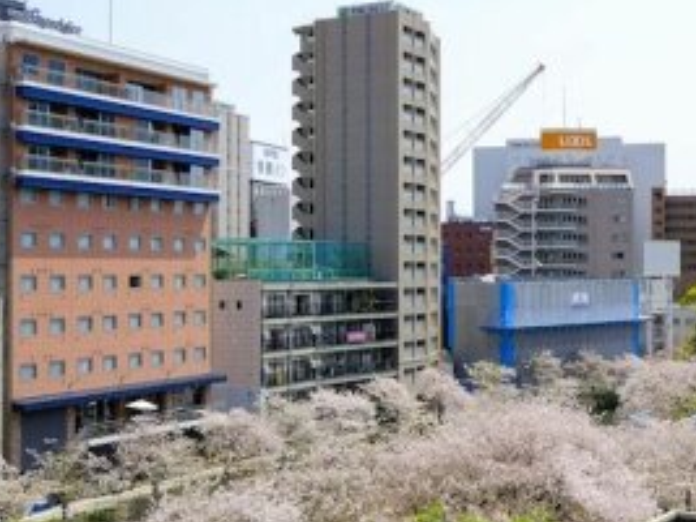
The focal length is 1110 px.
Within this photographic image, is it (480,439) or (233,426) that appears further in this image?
(233,426)

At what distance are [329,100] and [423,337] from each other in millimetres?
17445

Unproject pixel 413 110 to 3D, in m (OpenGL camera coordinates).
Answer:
(4.46, 10.19, -75.21)

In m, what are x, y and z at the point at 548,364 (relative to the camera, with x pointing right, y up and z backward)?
(13.69, -7.02, -74.71)

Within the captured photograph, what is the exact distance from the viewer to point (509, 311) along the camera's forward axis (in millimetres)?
79104

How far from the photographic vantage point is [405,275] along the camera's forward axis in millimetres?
74525

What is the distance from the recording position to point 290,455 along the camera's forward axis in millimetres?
51621

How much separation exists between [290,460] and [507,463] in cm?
2116

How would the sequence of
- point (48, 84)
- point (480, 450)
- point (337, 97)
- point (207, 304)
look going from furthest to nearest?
point (337, 97), point (207, 304), point (48, 84), point (480, 450)

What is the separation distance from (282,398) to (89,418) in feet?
39.5

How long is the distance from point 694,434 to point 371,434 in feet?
67.3

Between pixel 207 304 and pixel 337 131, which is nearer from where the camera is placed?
pixel 207 304

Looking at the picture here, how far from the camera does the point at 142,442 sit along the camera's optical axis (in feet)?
173

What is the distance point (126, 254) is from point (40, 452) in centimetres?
1122

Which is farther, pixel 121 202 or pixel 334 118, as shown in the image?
pixel 334 118

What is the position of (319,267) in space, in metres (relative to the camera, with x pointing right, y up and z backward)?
(-1.79, -0.42, -70.81)

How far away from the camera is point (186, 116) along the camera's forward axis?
60.8 m

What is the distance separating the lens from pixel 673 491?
120 feet

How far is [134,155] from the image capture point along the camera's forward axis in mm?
57814

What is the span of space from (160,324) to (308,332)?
409 inches

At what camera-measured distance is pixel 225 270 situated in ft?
220

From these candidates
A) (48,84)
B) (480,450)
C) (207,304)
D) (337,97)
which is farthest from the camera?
(337,97)

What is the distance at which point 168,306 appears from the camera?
60.3m
